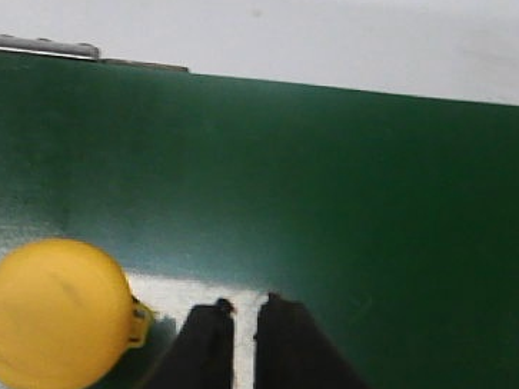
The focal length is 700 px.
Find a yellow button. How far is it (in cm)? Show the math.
Location: (56, 312)
Edge pixels: (1, 260), (105, 373)
Size in pixels = √((105 − 1)² + (373 − 260)²) = 154 px
Actual size ≈ 3.7 cm
Distance from the camera = focal length × actual size ÷ size in pixels = 700 × 3.7 ÷ 154 = 16.8 cm
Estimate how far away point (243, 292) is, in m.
0.25
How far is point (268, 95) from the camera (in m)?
0.27
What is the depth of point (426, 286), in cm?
26.4
